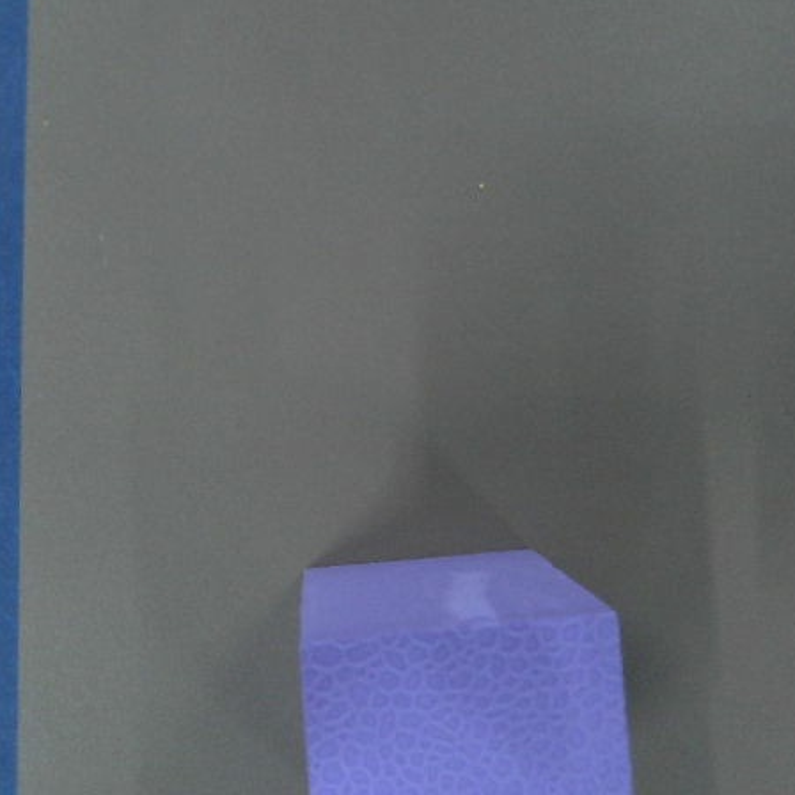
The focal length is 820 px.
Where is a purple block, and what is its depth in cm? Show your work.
Location: (464, 675)
Endpoints: (304, 689), (619, 669)
Span in the image = √((619 - 304)² + (689 - 669)²) = 316 px
Physical span ≈ 6.1 cm
Distance = focal length · physical span / span in the image = 820 · 6.1 / 316 = 15.8 cm
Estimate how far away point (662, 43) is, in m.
0.221
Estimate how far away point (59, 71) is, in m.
0.219
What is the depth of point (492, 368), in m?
0.219
